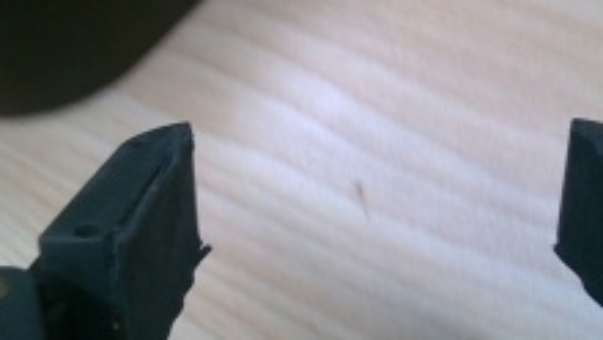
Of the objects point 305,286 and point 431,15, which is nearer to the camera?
point 305,286

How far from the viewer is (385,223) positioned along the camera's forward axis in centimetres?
14.6

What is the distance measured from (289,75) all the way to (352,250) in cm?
5.6

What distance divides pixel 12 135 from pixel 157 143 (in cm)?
10.3

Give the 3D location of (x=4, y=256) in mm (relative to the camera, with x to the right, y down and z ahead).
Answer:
(-74, 21, 154)

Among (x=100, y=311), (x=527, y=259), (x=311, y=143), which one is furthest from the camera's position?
(x=311, y=143)

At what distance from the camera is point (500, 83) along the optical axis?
16.1 centimetres

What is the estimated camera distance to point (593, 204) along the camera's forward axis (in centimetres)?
8.8

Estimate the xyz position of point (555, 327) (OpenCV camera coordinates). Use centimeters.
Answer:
(5.5, 3.4, 12.9)

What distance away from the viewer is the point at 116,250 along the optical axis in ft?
0.219

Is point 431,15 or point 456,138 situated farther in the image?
point 431,15

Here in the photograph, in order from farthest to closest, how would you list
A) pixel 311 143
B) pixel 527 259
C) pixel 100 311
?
pixel 311 143 > pixel 527 259 > pixel 100 311

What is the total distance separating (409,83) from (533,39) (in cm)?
3.9

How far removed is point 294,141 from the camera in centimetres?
16.0

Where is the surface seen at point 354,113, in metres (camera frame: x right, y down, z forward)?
(0.015, -0.015, 0.162)

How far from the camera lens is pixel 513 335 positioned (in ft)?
0.424

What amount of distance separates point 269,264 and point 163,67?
72 millimetres

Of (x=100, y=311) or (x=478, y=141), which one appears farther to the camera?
(x=478, y=141)

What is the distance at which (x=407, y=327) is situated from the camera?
0.133m

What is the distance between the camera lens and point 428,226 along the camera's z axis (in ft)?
0.471

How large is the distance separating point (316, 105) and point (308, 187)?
0.083 ft

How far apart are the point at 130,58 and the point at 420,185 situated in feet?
0.301

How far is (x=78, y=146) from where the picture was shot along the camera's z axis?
16.8cm
